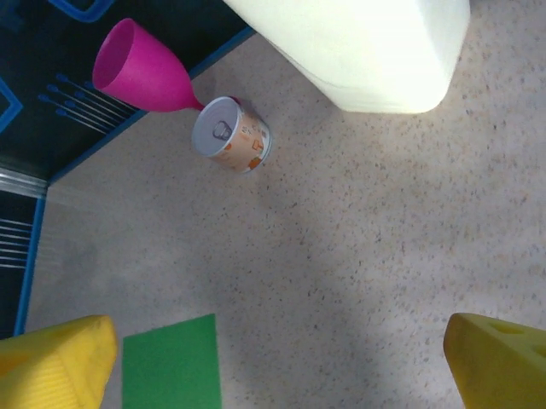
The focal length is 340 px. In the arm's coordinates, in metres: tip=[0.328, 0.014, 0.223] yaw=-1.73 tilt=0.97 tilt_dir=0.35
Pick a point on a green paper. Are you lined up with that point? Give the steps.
Green paper: pixel (169, 364)
Where the gripper would land, going straight down: (439, 327)
Offset right in the image ≈ -0.325 m
Offset up in the image ≈ -0.043 m
Image right, in the arm's axes = (cos(yaw), sin(yaw)) = (cos(-1.73), sin(-1.73)) = (-0.159, -0.987)
Image up, in the arm's axes = (-sin(yaw), cos(yaw)) = (0.987, -0.159)
Move = offset right · image right + offset up · image up = -0.325 · (-0.159, -0.987) + (-0.043) · (0.987, -0.159) = (0.009, 0.328) m
New position = tip + move = (0.328, 0.014) + (0.009, 0.328) = (0.337, 0.342) m
Length of the move = √(0.009² + 0.328²) = 0.328 m
Lined up (within 0.02 m)? 0.328 ≥ 0.02, so no
